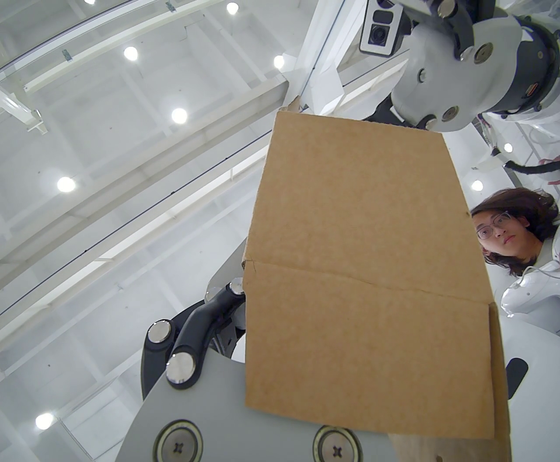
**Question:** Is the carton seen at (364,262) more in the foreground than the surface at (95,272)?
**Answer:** yes

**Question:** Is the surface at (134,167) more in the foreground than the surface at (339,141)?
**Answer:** no

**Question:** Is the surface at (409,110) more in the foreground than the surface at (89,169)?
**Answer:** yes

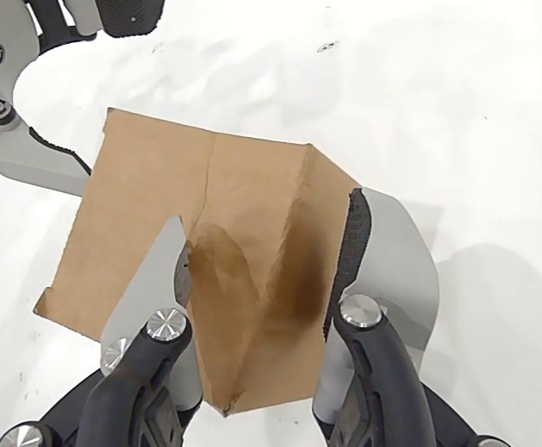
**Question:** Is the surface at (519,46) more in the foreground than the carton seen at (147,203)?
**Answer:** no

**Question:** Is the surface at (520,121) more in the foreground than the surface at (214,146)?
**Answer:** no

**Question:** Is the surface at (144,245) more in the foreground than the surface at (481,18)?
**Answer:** yes

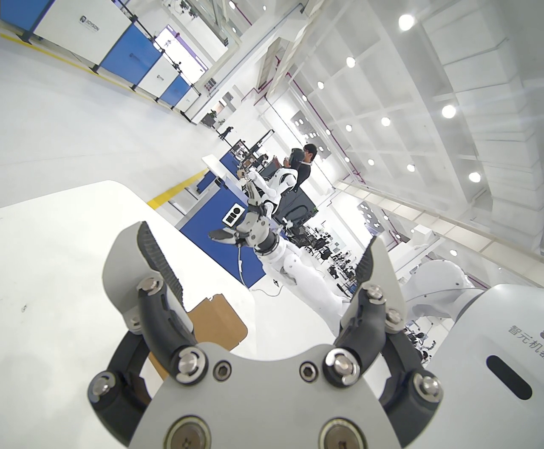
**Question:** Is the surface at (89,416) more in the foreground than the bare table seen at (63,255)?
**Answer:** yes

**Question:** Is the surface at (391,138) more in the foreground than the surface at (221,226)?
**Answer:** no

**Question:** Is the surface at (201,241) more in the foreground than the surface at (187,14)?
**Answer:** yes

